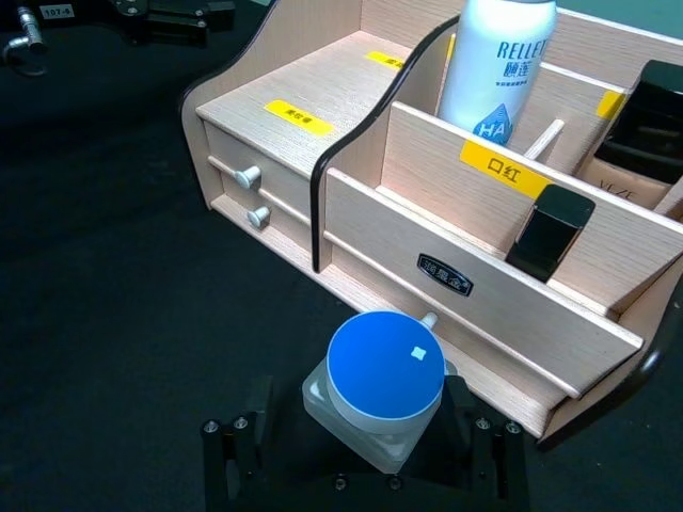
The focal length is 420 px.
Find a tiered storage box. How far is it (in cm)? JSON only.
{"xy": [321, 97], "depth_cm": 28.1}
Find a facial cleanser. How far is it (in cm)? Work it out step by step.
Pixel: (495, 70)
Edge pixels: (455, 48), (536, 75)
Apparent size = sqrt((536 - 455)^2 + (75 - 48)^2) = 85 px
Physical size ≈ 4.2 cm
Depth = focal length * physical size / apparent size = 420 * 4.2 / 85 = 20.8 cm
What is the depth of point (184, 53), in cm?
49.2
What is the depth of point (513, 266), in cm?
18.3
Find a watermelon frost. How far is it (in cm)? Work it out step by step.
Pixel: (381, 383)
Edge pixels: (327, 350), (433, 416)
Apparent size = sqrt((433 - 327)^2 + (416 - 350)^2) = 125 px
Physical size ≈ 5.5 cm
Depth = focal length * physical size / apparent size = 420 * 5.5 / 125 = 18.5 cm
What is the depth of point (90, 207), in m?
0.323
